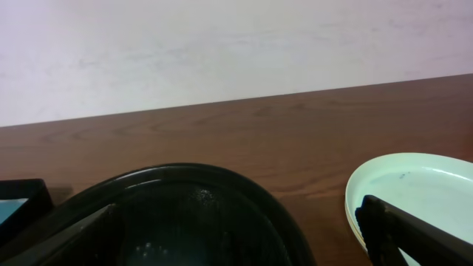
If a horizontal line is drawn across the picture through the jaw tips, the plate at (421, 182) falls above it.
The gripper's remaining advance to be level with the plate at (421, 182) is 170 millimetres.
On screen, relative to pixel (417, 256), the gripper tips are higher.
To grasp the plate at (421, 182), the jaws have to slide right.
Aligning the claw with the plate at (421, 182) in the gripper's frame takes 229 millimetres right and 106 millimetres down.
